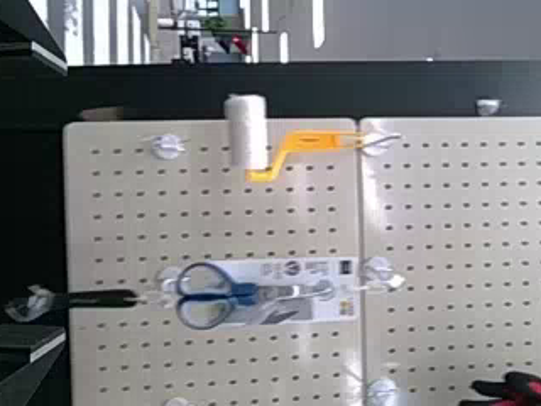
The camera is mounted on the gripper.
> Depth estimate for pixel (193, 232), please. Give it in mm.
489 millimeters
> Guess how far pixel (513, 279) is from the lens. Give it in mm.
560 millimeters
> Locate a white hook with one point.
(379, 141)
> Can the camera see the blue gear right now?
no
